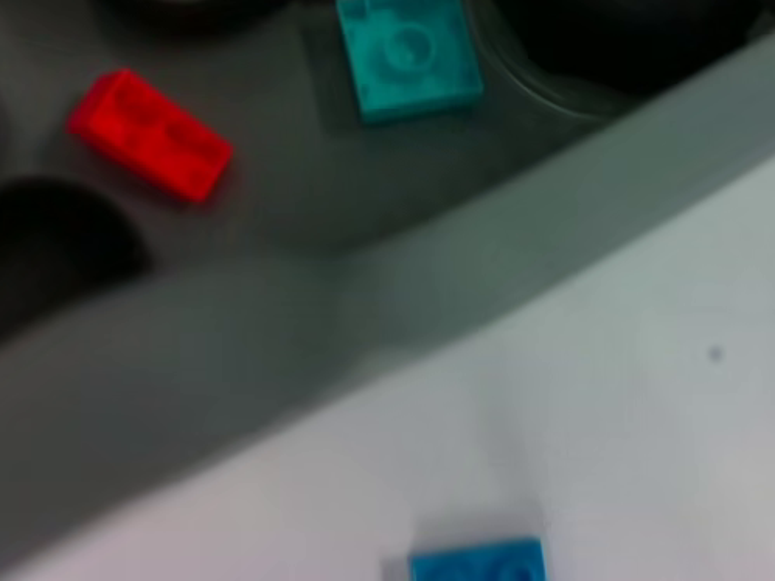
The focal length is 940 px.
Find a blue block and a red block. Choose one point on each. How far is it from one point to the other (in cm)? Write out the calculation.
Blue block: at (410, 52), depth ~ 24.3 cm
Red block: at (125, 118), depth ~ 22.3 cm
Offset in the image plane ~ 6.8 cm
Depth offset = 24.3 - 22.3 = 2.0 cm
Total distance = sqrt(offset in the image plane**2 + depth offset**2) = sqrt(6.8**2 + 2.0**2) = 7.1 cm
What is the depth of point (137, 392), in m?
0.22
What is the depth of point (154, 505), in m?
0.22
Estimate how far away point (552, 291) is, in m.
0.25
